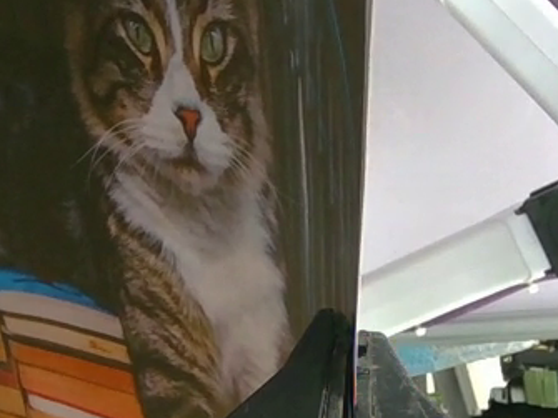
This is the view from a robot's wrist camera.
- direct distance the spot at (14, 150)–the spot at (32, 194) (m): 0.011
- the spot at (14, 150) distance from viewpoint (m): 0.181
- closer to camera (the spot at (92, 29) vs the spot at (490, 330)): spot at (92, 29)
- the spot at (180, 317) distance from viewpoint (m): 0.181
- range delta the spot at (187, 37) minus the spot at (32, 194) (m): -0.033
